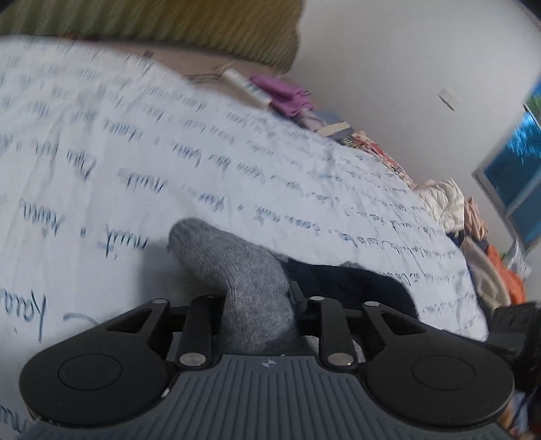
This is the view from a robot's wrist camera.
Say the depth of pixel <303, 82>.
1734 millimeters

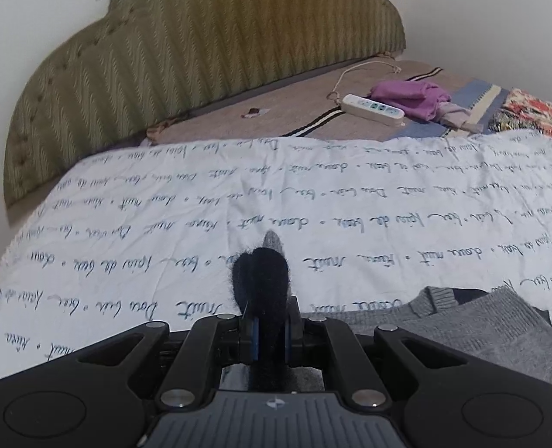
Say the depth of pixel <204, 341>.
82 millimeters

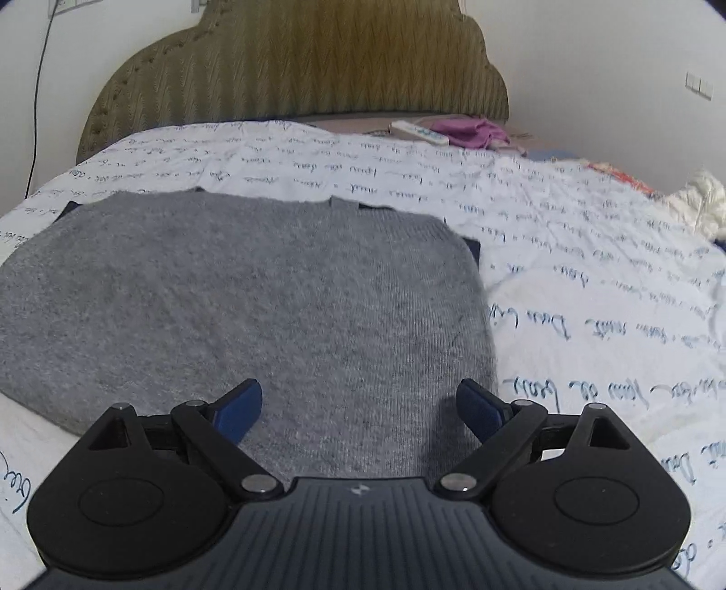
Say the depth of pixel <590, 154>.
1422 millimeters

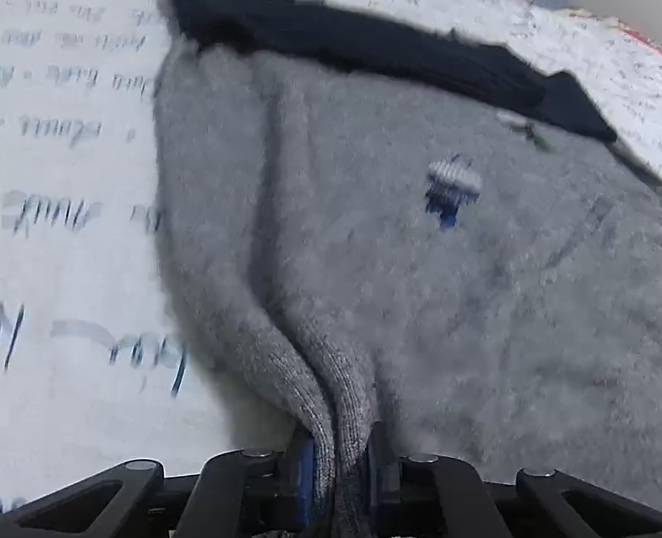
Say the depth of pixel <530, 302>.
234 millimeters

